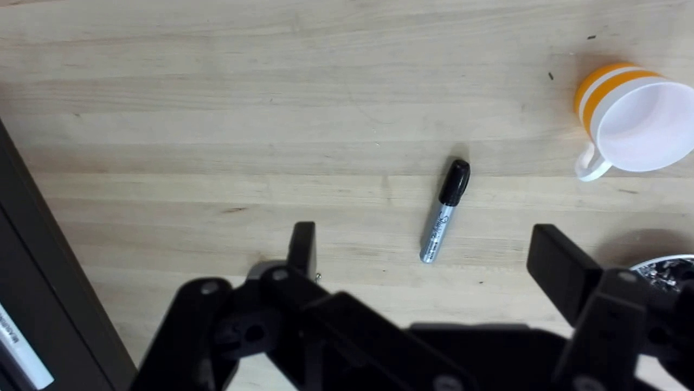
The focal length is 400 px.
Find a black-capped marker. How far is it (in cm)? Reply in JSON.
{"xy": [446, 211], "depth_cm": 44.8}
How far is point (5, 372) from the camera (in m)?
0.56
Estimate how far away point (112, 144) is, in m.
0.52
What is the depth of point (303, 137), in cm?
45.9
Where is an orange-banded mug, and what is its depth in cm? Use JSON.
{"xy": [629, 122], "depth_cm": 31.8}
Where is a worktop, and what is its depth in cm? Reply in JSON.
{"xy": [217, 136], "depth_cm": 48.1}
